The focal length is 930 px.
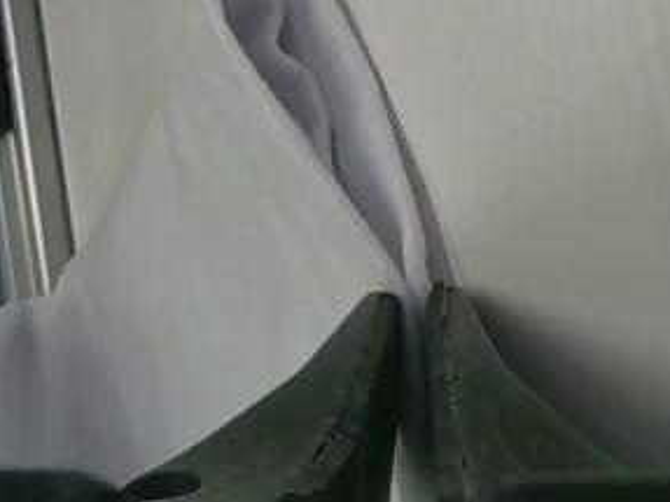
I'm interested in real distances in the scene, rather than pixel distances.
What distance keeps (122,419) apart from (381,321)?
0.14m

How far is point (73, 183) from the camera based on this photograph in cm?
32.0

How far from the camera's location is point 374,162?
0.523 feet

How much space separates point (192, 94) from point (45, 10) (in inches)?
5.89

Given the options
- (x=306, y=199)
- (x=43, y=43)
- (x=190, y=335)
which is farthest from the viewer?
(x=43, y=43)

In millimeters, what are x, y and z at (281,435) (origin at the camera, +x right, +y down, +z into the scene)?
(-5, 18, 95)

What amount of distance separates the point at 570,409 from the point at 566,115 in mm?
44

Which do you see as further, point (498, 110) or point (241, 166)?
point (241, 166)

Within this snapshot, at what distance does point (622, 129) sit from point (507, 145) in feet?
0.07

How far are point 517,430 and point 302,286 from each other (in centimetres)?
9.4

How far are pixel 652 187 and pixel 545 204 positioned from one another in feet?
0.06

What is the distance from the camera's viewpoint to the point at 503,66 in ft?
0.43

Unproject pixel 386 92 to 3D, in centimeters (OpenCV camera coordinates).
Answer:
(0.9, -2.7, 15.7)

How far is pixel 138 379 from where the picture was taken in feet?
0.83

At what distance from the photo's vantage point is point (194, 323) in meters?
0.22

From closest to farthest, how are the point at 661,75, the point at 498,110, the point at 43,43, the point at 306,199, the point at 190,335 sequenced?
1. the point at 661,75
2. the point at 498,110
3. the point at 306,199
4. the point at 190,335
5. the point at 43,43

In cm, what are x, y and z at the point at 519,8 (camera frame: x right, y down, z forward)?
(2.6, -3.4, 12.5)

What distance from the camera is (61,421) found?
0.890 feet

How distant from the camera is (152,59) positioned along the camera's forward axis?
24.5 centimetres

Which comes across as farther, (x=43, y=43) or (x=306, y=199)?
(x=43, y=43)

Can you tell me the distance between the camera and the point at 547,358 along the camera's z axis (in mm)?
132

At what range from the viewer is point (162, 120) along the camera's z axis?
8.67 inches

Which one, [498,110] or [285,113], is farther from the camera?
[285,113]
